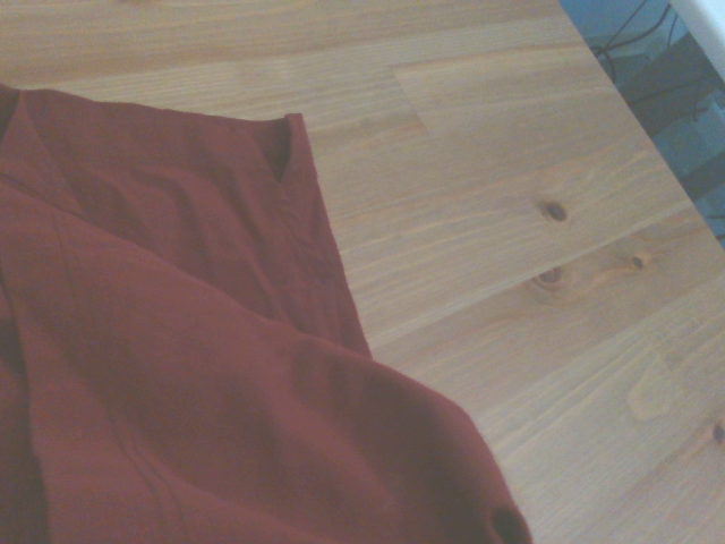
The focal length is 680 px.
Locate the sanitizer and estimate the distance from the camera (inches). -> I don't see any sanitizer in this image.
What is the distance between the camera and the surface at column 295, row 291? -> It's roughly 11.4 inches from the lens.
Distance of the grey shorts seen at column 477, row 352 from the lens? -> I don't see any grey shorts in this image.
